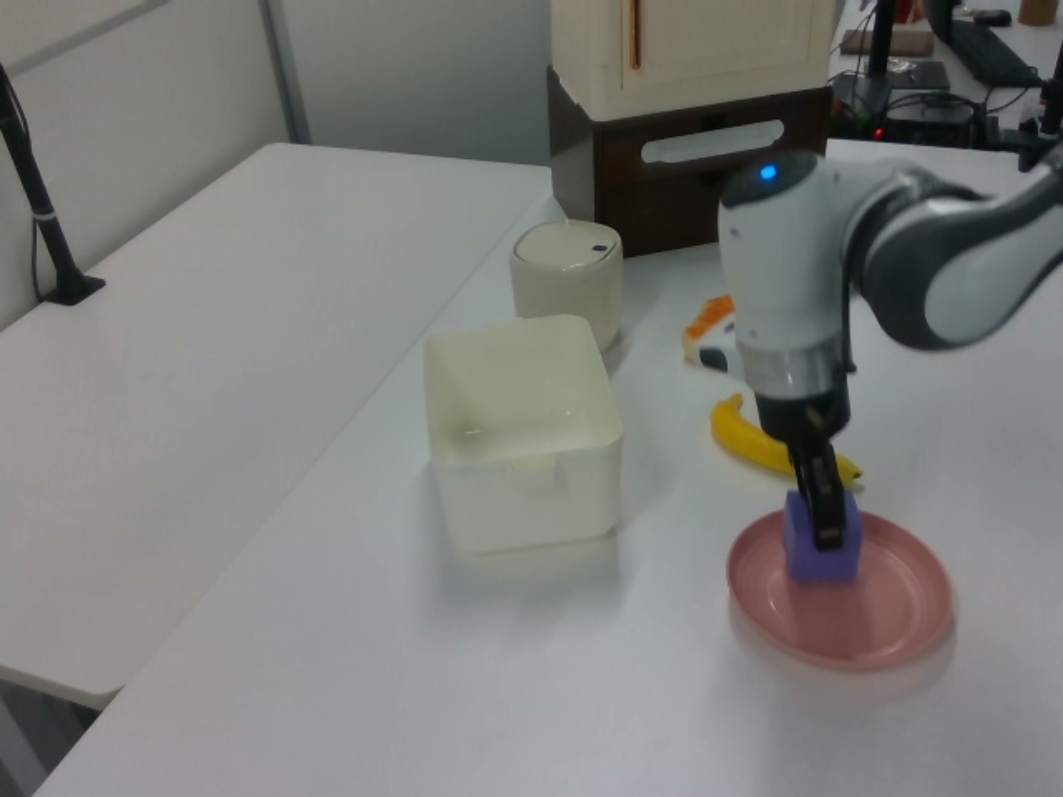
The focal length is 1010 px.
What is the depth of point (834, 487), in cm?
82.0
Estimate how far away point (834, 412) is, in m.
0.815
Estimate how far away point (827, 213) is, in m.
0.726
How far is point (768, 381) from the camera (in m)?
0.796
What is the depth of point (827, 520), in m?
0.858
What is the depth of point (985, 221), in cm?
65.4
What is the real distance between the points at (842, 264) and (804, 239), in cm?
5.5
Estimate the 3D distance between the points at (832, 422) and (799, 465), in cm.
5.9
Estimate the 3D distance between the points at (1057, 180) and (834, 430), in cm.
25.9
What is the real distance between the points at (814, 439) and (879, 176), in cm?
21.4
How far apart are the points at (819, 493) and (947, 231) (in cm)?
25.1
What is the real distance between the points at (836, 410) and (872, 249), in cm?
16.0
